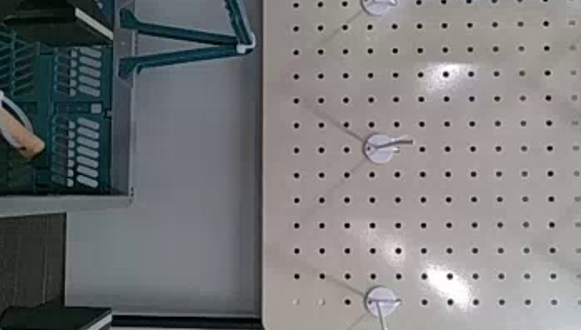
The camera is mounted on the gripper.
The real-world distance between point (247, 32) and point (130, 177) is approximately 163mm.
The z-distance from the camera to point (190, 132) is 457mm.
The nearer to the camera, of point (247, 32) and point (468, 90), is point (247, 32).
The distance from the camera to point (99, 245) comes out to 453mm.
Between point (130, 177) and point (415, 52), the nearer to the camera turns out to be point (130, 177).
The depth of point (162, 32) is 334mm.
The straight-line distance between point (190, 132) and point (468, 90) is 337mm.
